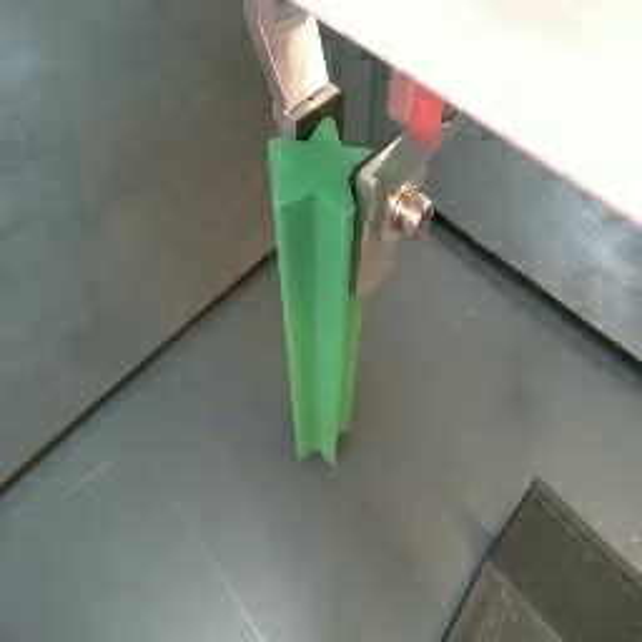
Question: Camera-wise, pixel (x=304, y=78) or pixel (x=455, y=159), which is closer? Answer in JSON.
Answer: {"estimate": "pixel (x=304, y=78)"}

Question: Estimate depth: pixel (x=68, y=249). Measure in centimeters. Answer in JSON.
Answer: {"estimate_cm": 23}

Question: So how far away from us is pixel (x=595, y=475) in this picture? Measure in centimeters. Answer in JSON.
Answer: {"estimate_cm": 23}

